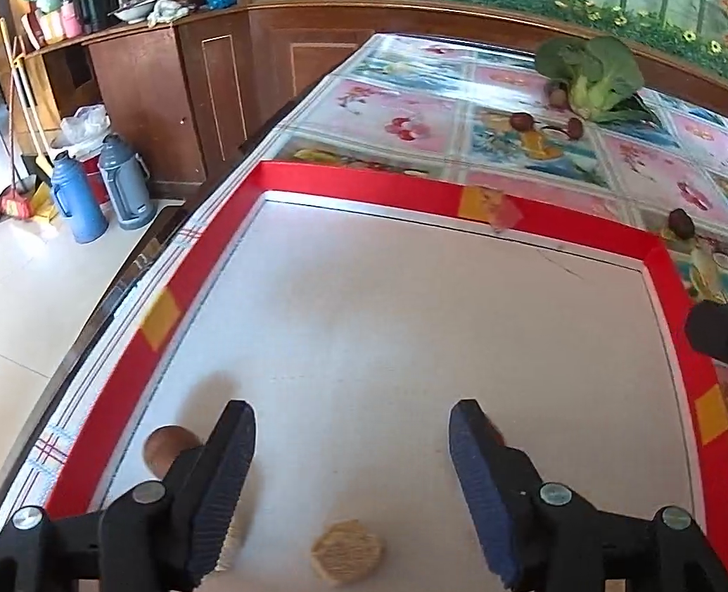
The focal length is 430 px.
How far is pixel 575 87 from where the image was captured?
402 millimetres

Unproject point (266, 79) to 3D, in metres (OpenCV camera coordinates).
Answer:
(-0.327, -0.741, 1.327)

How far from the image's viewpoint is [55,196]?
125.7cm

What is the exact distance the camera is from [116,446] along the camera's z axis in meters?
0.148

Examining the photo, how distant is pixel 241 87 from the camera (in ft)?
4.354

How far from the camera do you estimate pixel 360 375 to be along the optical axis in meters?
0.185

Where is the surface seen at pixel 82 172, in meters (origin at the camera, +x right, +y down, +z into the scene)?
(-1.019, -0.456, 1.288)

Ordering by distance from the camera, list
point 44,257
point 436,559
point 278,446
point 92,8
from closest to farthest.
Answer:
point 436,559 < point 278,446 < point 92,8 < point 44,257

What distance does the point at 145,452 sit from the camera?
13.6 centimetres

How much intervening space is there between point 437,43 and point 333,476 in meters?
0.643

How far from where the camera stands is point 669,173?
34.8 cm

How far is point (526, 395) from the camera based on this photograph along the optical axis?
0.180 m

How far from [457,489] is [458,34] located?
4.193 feet

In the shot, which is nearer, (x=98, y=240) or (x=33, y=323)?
(x=33, y=323)

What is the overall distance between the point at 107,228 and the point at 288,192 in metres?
1.546

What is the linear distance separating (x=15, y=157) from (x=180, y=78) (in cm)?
120.8

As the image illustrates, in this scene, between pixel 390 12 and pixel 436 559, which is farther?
pixel 390 12

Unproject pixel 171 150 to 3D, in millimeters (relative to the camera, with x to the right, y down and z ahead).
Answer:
(-706, -540, 1420)

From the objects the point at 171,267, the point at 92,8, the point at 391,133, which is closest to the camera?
the point at 171,267

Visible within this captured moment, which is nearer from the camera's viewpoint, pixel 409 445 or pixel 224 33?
pixel 409 445

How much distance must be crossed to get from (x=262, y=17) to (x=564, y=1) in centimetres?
94.7

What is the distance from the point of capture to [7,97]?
1.323m

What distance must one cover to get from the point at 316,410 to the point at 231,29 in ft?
4.617
